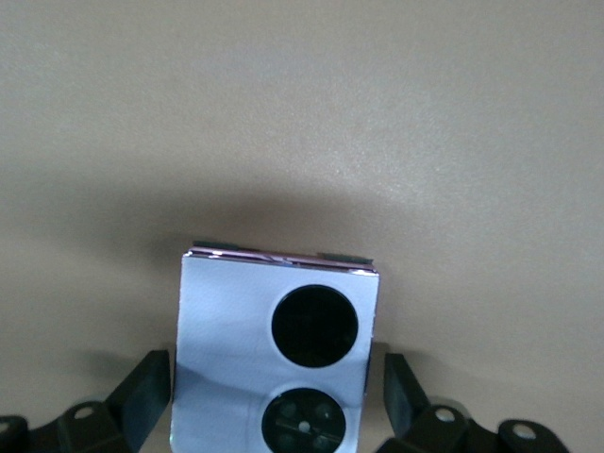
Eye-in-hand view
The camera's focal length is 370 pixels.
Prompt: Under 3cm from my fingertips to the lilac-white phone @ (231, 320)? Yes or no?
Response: No

